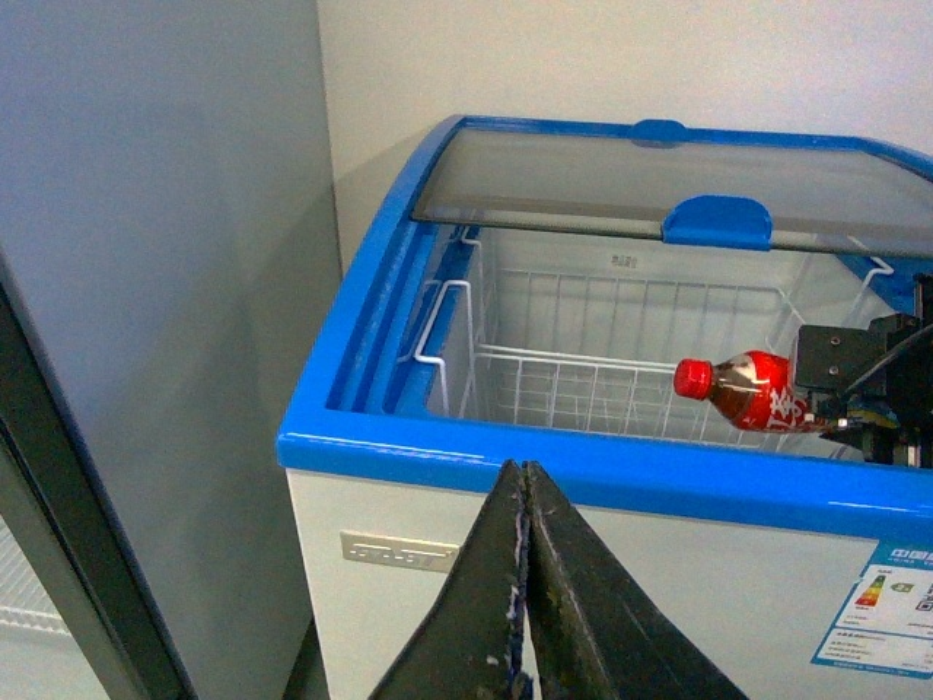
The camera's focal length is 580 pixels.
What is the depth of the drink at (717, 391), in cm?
38.2
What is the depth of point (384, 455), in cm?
29.8
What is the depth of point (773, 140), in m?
0.708
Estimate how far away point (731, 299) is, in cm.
79.6
